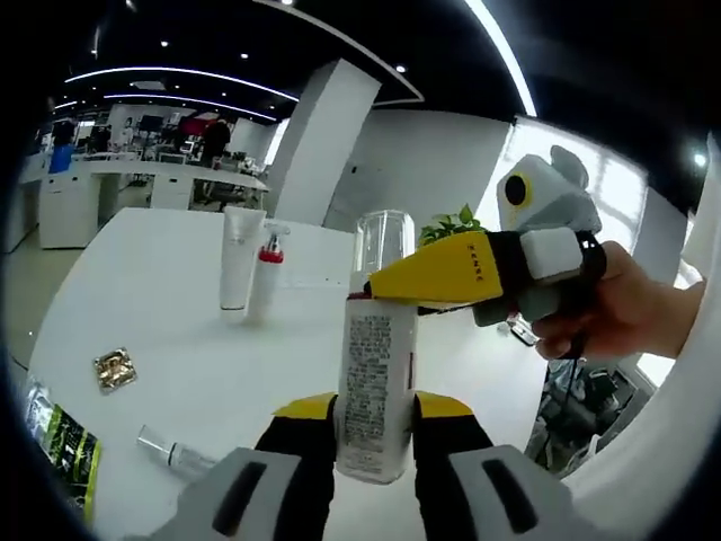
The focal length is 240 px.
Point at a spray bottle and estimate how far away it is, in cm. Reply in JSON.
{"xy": [374, 383], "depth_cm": 9.5}
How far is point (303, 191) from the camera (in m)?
2.544
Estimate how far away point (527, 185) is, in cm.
13.4
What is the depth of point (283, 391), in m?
0.269
